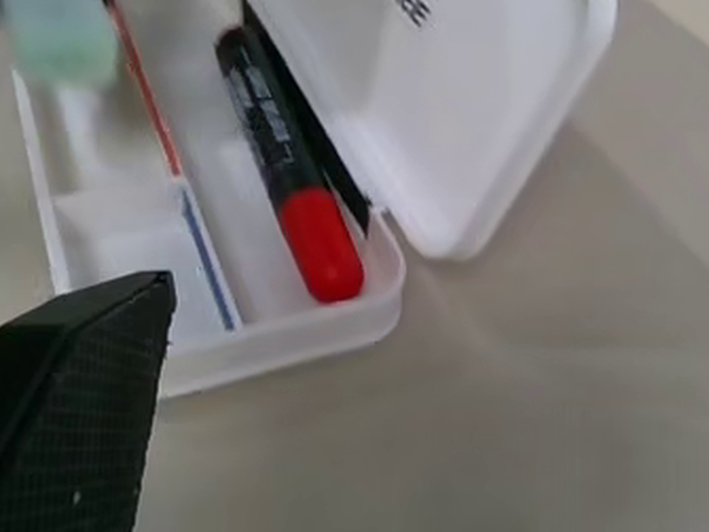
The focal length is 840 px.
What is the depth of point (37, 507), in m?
0.064
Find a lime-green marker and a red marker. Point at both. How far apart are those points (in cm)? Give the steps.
Lime-green marker: at (53, 11), depth ≈ 22.5 cm
Red marker: at (303, 202), depth ≈ 22.8 cm
Difference in the image plane ≈ 8.5 cm
Depth difference = 22.8 - 22.5 = 0.3 cm
Distance = sqrt(difference in the image plane^2 + depth difference^2) = sqrt(8.5^2 + 0.3^2) = 8.5 cm
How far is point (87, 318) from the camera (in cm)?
7.6
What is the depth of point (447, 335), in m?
0.223
